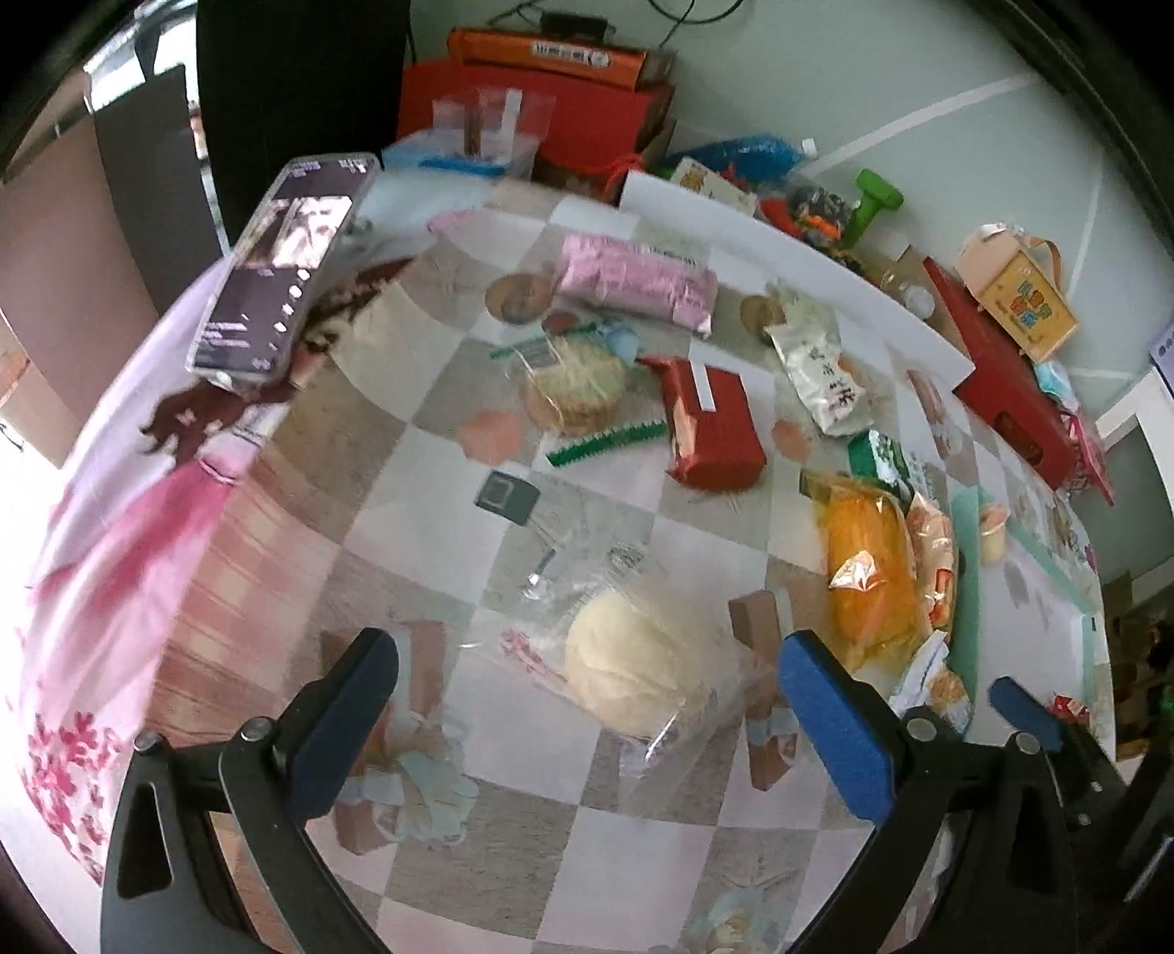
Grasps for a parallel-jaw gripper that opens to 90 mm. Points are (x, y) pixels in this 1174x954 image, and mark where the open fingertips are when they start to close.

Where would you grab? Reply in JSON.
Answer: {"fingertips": [[607, 762], [682, 593]]}

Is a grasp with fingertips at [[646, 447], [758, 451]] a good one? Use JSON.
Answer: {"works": true}

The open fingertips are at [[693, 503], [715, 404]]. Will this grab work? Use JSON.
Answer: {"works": false, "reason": "finger_hits_object"}

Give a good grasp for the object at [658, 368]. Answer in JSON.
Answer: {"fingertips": [[629, 431], [769, 448]]}

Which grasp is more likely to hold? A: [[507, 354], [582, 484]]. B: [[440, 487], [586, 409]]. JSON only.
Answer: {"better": "A", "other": "finger_hits_object"}

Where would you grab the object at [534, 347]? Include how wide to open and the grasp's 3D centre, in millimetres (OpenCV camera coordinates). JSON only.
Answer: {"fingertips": [[512, 423], [636, 385]], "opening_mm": 72, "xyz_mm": [-3, -52, 220]}

